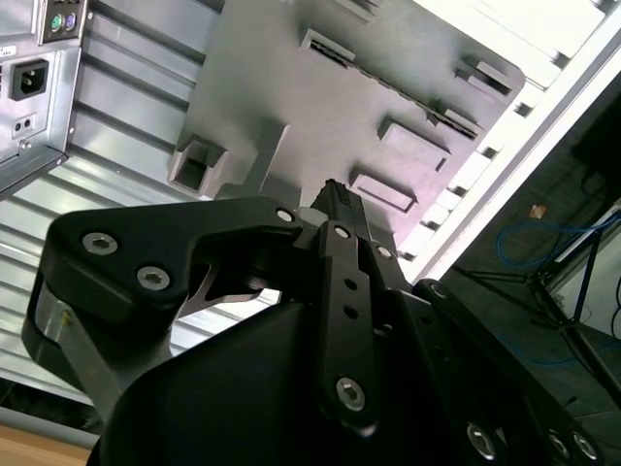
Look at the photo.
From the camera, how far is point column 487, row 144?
approximately 0.31 metres
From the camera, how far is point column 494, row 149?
approximately 0.31 metres
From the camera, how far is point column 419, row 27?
approximately 0.26 metres
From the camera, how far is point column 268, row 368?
approximately 0.07 metres
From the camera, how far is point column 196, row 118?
approximately 0.31 metres
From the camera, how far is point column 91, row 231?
approximately 0.08 metres
